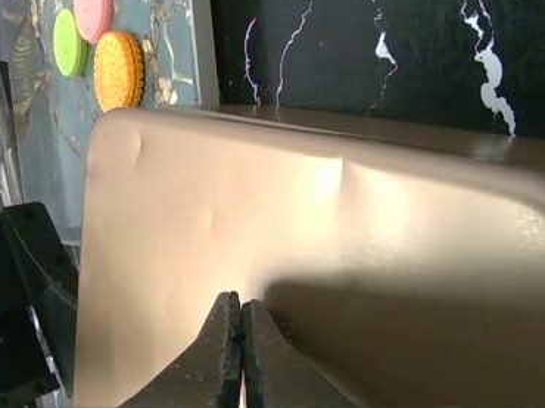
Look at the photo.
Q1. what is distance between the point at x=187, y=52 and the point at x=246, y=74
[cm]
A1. About 4.2 centimetres.

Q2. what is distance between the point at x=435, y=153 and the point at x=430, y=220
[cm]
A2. About 1.3 centimetres.

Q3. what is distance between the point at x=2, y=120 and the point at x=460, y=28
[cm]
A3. About 47.9 centimetres.

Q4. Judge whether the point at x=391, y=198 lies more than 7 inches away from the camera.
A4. nope

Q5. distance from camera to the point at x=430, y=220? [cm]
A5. 10.7 centimetres, roughly.

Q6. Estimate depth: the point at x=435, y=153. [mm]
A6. Approximately 110 millimetres.

